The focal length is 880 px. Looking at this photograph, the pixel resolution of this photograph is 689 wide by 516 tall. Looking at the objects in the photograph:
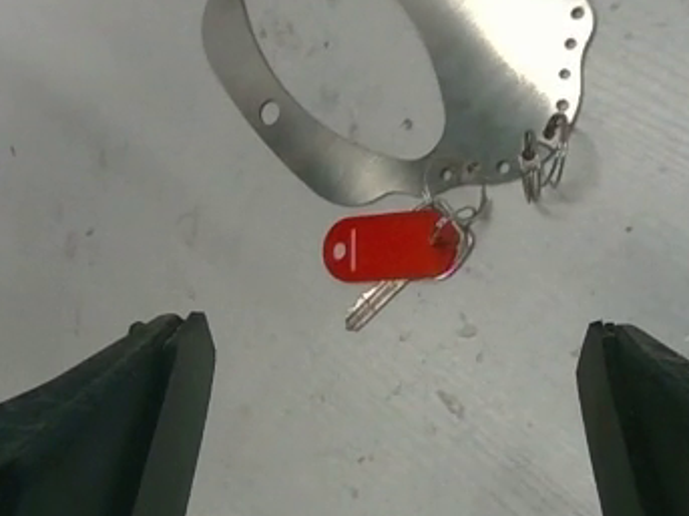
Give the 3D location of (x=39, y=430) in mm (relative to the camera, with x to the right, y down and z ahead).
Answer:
(-35, 20, 104)

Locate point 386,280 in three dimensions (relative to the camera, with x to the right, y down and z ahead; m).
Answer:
(0.014, 0.007, 0.287)

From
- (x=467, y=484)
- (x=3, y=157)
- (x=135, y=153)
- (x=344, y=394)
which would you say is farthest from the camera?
(x=3, y=157)

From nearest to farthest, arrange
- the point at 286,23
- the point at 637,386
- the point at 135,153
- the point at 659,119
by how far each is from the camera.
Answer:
the point at 637,386, the point at 659,119, the point at 286,23, the point at 135,153

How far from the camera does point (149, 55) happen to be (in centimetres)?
34.8

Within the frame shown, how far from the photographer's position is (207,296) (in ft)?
1.064

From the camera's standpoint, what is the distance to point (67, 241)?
361 millimetres

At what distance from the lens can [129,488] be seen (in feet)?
0.438

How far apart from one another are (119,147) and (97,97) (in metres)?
0.025

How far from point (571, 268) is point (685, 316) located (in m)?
0.036

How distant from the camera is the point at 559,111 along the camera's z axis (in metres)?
0.264

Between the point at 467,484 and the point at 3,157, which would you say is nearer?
the point at 467,484

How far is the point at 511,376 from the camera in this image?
0.871 ft

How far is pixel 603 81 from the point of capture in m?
0.258

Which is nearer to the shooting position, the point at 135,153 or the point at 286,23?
the point at 286,23

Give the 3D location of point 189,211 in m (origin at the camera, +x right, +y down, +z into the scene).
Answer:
(-0.057, -0.018, 0.332)

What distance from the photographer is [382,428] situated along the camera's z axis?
0.938 feet

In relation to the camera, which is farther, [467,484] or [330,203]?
[330,203]

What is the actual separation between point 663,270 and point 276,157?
14.1cm

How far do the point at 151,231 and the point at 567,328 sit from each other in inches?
6.49

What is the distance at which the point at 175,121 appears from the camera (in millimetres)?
339

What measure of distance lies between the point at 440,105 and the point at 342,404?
4.11 inches

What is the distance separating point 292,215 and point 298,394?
62mm
